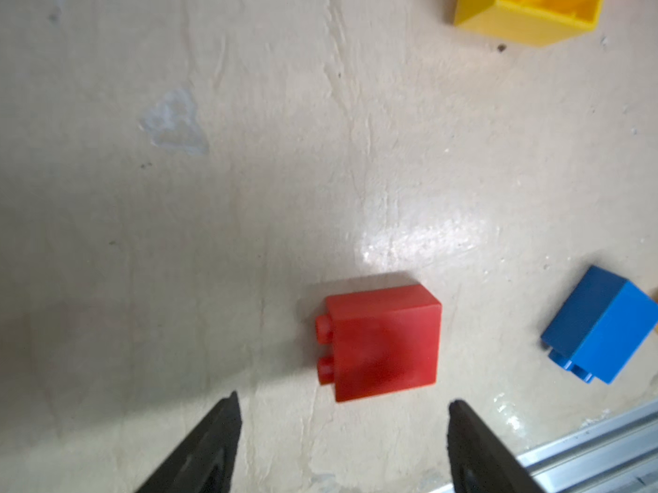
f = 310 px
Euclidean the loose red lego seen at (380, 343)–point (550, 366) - 10.1 centimeters
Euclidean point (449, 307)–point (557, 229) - 5.4 centimeters
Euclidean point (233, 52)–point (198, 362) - 9.5 centimeters
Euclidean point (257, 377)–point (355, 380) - 3.7 centimeters
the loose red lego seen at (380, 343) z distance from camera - 10.8 centimeters
